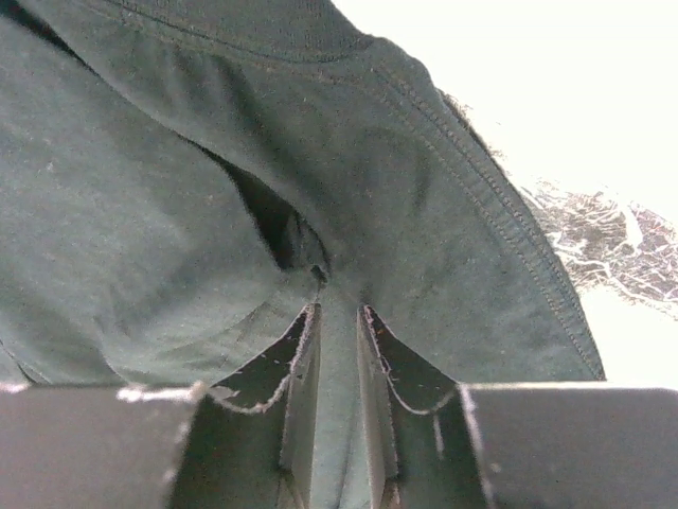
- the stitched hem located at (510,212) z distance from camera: 15.4 centimeters
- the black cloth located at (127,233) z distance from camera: 18.7 centimeters
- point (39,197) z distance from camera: 18.2 centimeters
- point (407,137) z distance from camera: 14.4 centimeters
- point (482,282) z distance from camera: 17.8 centimeters
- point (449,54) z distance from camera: 12.4 centimeters
